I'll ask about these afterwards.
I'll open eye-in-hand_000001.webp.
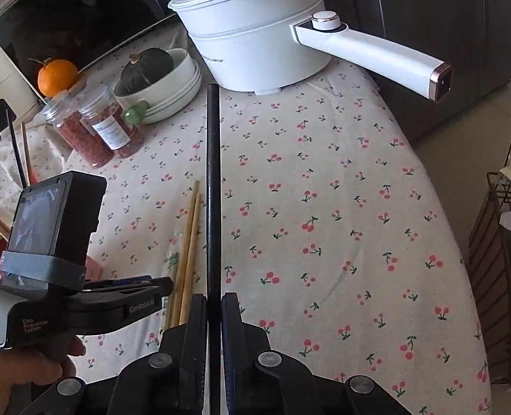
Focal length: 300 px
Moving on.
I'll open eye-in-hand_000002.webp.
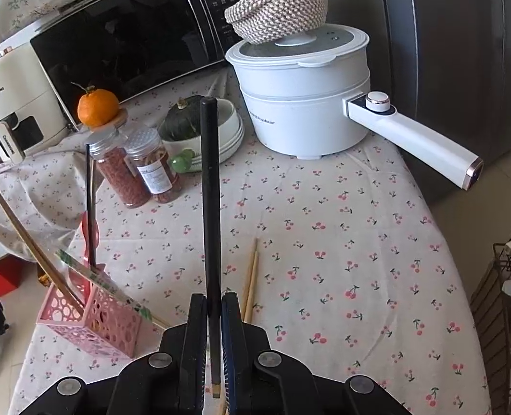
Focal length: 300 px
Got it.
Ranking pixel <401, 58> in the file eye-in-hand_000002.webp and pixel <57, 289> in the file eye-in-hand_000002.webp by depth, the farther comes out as pixel <401, 58> in the file eye-in-hand_000002.webp.
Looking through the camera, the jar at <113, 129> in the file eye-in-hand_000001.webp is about 40.9 cm away.
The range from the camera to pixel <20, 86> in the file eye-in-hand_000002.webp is 49.2 cm.
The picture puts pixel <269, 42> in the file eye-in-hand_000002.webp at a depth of 43.7 cm.
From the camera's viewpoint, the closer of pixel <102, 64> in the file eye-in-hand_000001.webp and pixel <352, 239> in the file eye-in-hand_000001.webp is pixel <352, 239> in the file eye-in-hand_000001.webp.
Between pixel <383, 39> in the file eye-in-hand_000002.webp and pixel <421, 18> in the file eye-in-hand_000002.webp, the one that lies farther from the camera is pixel <383, 39> in the file eye-in-hand_000002.webp.
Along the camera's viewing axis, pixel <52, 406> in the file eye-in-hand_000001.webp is 4.7 cm out.
